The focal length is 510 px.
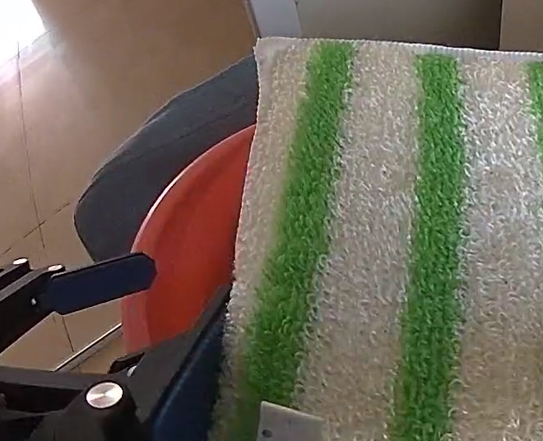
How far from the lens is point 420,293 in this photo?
10.0 cm

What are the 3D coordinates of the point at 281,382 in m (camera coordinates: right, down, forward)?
(0.001, 0.033, 0.100)

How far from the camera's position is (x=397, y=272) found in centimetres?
10.2

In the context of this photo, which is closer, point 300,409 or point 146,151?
point 300,409

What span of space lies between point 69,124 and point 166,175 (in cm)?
101.3

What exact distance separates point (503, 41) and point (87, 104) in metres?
1.046

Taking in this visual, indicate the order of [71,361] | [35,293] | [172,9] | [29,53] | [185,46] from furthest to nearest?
[29,53], [172,9], [185,46], [71,361], [35,293]

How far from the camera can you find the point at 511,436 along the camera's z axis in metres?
0.086

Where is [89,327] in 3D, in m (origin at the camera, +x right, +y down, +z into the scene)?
(-0.357, 0.207, 0.917)

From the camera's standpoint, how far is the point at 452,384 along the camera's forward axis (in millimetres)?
92

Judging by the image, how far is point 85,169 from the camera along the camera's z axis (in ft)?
3.752

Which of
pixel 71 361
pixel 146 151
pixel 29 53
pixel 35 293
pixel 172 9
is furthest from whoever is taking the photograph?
pixel 29 53

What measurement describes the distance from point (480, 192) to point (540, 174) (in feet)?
0.050

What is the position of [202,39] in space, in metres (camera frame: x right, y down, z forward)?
(-0.197, -0.462, 1.268)

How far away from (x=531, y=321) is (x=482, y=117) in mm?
50

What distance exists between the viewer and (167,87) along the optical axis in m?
1.205

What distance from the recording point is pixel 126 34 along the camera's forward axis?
140.3 centimetres

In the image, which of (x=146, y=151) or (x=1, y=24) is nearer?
(x=146, y=151)

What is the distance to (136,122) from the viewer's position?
46.22 inches

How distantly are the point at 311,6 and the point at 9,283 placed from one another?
0.511m

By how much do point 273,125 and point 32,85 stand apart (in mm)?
1558

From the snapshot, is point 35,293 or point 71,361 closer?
point 35,293

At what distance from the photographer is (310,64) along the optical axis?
0.415ft
